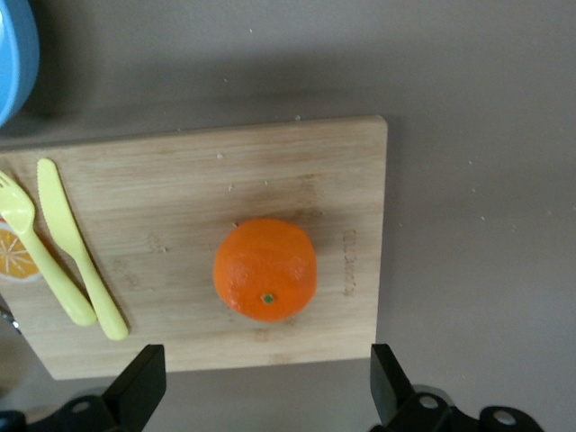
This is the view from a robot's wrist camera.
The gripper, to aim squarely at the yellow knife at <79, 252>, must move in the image up.
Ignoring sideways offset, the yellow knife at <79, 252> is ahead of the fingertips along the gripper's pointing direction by 11 centimeters.
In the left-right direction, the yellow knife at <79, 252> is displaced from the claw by 16 centimeters to the left.
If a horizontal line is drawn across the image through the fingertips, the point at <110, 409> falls below it.
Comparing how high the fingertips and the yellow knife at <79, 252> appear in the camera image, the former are lower.
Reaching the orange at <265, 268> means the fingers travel 1 centimeter to the left, 3 centimeters up and 6 centimeters forward.
